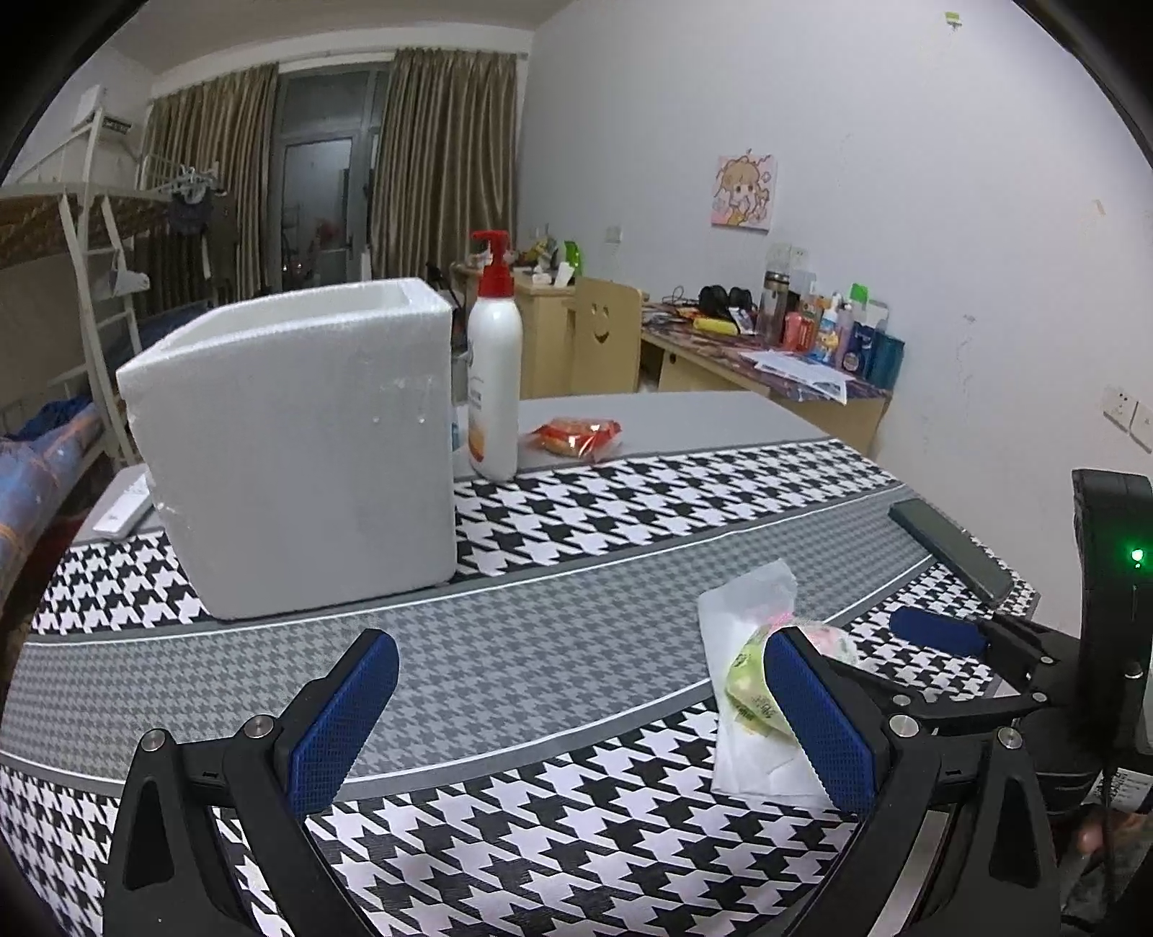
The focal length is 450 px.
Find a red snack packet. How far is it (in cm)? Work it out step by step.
Location: (566, 437)
Edge pixels: (531, 436), (613, 441)
Span in the image = √((613 − 531)² + (441 − 436)²) = 82 px
Physical span ≈ 7.7 cm
Distance from the camera = focal length × physical span / span in the image = 450 × 7.7 / 82 = 42.3 cm
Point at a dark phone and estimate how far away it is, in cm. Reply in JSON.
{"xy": [927, 525], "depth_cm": 35.2}
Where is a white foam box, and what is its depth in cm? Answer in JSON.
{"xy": [290, 421], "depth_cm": 16.5}
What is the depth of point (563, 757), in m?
0.174
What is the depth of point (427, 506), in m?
0.223
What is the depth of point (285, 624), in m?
0.210
